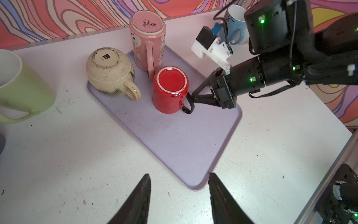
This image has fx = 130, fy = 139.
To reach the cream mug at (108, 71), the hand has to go left.
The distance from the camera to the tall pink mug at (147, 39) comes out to 284mm.
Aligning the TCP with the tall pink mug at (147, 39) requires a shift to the left.
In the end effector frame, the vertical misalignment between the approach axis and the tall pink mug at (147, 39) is 95mm up.
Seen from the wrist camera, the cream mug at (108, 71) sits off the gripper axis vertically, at 38mm up.
